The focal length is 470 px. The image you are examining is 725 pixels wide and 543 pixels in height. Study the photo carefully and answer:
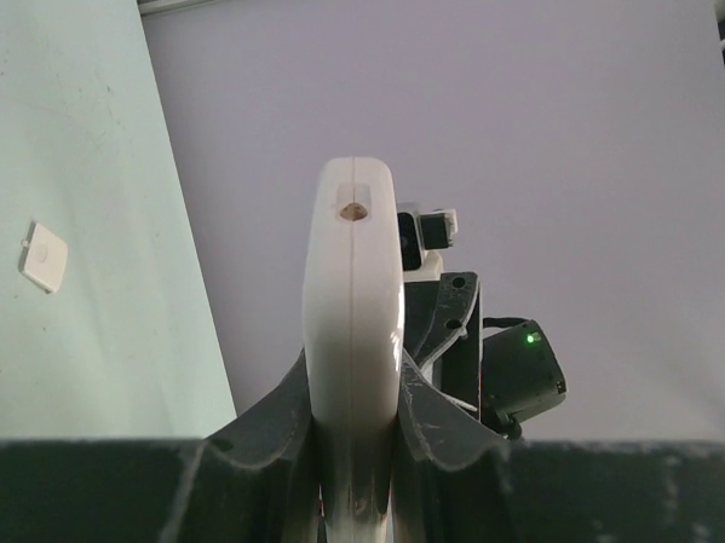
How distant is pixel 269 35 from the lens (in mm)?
775

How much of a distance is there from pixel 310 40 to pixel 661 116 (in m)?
0.599

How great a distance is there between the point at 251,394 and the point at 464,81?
63.9cm

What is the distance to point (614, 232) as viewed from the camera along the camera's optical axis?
801 millimetres

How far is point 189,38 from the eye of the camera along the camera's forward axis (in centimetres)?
77.4

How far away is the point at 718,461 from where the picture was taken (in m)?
0.033

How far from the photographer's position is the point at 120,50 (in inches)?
23.85

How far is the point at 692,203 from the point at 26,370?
94.5 centimetres

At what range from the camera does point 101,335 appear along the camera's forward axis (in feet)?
1.379

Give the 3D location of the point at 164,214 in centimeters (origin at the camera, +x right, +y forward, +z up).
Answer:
(-26.5, 63.0, 7.6)

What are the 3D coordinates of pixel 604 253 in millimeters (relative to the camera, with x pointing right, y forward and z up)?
(413, 803, 31)

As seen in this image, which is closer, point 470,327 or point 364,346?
point 364,346

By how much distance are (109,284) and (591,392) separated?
0.766 meters

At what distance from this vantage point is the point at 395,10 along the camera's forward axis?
775 millimetres

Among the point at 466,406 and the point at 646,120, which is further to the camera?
the point at 646,120

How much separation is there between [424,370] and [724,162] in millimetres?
853

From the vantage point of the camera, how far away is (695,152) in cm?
79.4

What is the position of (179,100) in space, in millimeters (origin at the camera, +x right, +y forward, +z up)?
(-302, 779, 281)

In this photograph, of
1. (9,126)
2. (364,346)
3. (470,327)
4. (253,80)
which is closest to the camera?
(364,346)

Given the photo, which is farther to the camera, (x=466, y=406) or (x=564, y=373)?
(x=564, y=373)

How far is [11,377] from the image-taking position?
30.6 centimetres

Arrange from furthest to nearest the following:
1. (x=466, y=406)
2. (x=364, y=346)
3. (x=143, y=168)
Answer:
(x=143, y=168) > (x=466, y=406) > (x=364, y=346)

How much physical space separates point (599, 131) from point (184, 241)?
2.269 feet
